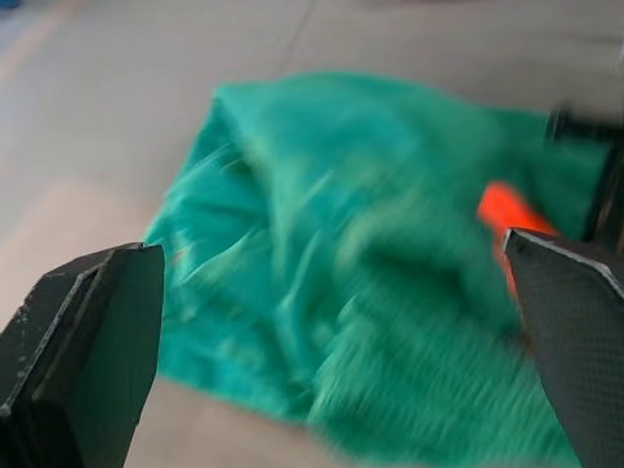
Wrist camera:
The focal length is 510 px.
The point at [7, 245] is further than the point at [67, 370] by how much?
The range offset of the point at [7, 245] beyond the point at [67, 370] is 23.5 cm.

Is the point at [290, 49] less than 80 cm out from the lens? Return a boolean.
True

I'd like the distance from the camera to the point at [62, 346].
The z-distance from the camera to the point at [62, 346] is 6.1 cm.

